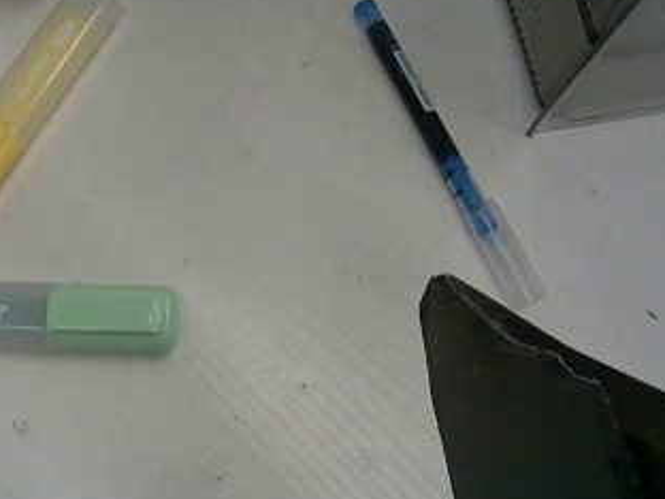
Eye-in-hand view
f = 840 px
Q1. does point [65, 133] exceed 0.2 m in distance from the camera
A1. Yes.

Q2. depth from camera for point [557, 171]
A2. Around 0.343 m.

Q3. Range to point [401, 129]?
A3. Around 0.340 m.

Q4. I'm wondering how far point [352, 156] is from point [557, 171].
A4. Around 0.082 m.

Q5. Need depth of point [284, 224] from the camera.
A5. Around 0.320 m.

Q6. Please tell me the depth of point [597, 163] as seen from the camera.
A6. Around 0.347 m.

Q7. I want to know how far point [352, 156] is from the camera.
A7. Around 0.333 m.

